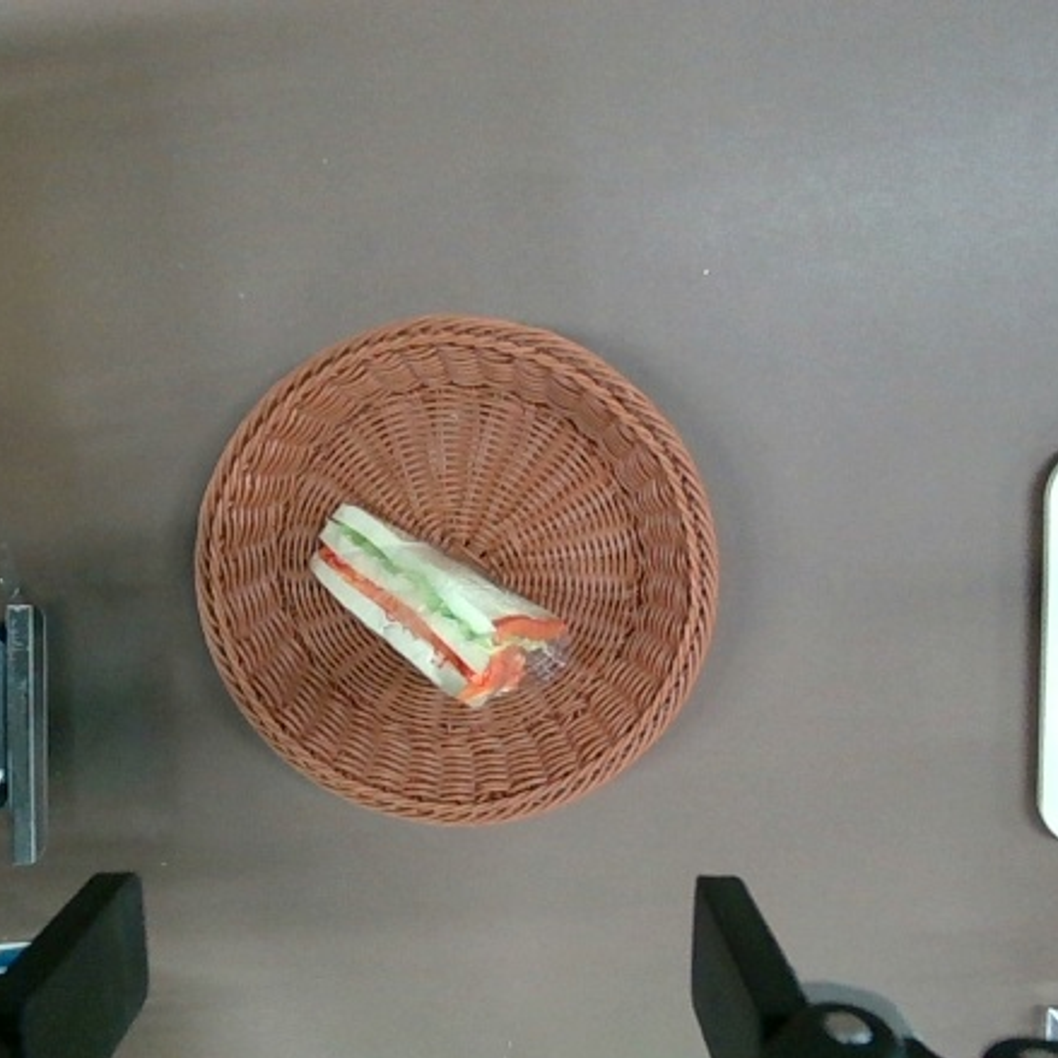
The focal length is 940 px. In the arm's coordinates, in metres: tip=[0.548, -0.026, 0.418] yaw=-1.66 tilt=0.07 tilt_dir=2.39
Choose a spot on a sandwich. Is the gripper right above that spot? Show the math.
Sandwich: pixel (435, 606)
Spot straight below the gripper: (500, 530)
Gap right in the image ~ -0.032 m
Gap up in the image ~ -0.026 m
Image right, in the arm's axes = (cos(yaw), sin(yaw)) = (cos(-1.66), sin(-1.66)) = (-0.089, -0.996)
Image up, in the arm's axes = (-sin(yaw), cos(yaw)) = (0.996, -0.089)
Move = gap right * image right + gap up * image up = -0.032 * (-0.089, -0.996) + (-0.026) * (0.996, -0.089) = (-0.023, 0.034) m
Target = tip + move = (0.548, -0.026) + (-0.023, 0.034) = (0.525, 0.008) m
Length of the move = sqrt((-0.023)**2 + 0.034**2) = 0.041 m
Lined up (within 0.02 m)? 0.041 >= 0.02, so no
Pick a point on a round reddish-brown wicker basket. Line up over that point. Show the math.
Round reddish-brown wicker basket: pixel (613, 437)
Spot straight below the gripper: (500, 530)
Gap right in the image ~ 0.064 m
Gap up in the image ~ 0.055 m
Image right, in the arm's axes = (cos(yaw), sin(yaw)) = (cos(-1.66), sin(-1.66)) = (-0.089, -0.996)
Image up, in the arm's axes = (-sin(yaw), cos(yaw)) = (0.996, -0.089)
Move = gap right * image right + gap up * image up = 0.064 * (-0.089, -0.996) + 0.055 * (0.996, -0.089) = (0.049, -0.069) m
Target = tip + move = (0.548, -0.026) + (0.049, -0.069) = (0.597, -0.095) m
Length of the move = sqrt(0.049**2 + (-0.069)**2) = 0.085 m
Lined up already (within 0.02 m)? 0.085 >= 0.02, so no
